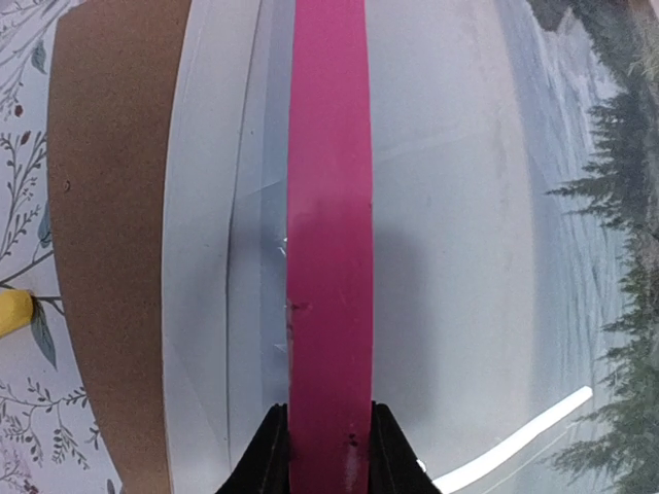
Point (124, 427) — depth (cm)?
11.5
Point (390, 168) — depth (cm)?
11.7
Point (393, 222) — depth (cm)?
11.6
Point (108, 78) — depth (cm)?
12.9
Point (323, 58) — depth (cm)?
8.6
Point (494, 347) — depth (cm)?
11.0
